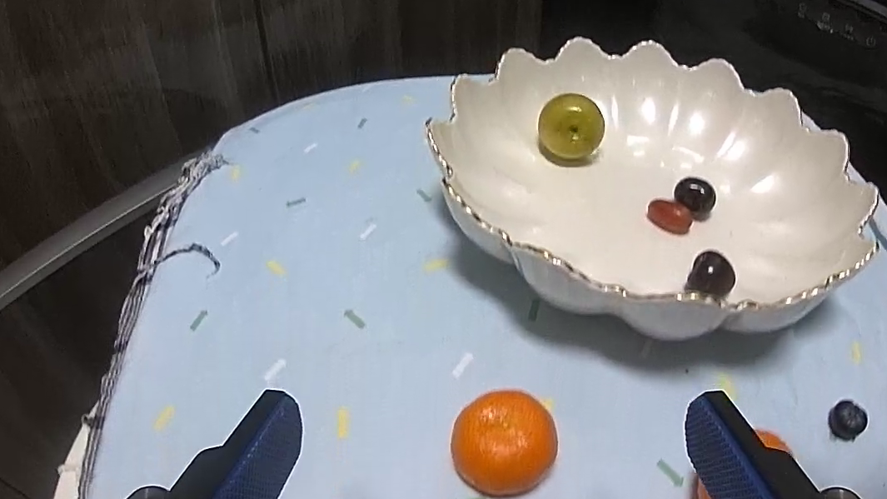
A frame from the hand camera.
<question>I'm wondering how far the scalloped bowl at pixel (788,219) is from the yellow-green round fruit at pixel (570,129).
[A] 75.9 cm [B] 35.7 cm [C] 16.8 cm [D] 7.9 cm</question>
<answer>C</answer>
<question>How much is the width of the yellow-green round fruit at pixel (570,129)?
[A] 4.8 cm [B] 19.7 cm [C] 9.7 cm</question>
<answer>A</answer>
<question>Tell me if the mandarin at pixel (505,441) is wider than 9.8 cm.
[A] No [B] Yes</question>
<answer>A</answer>
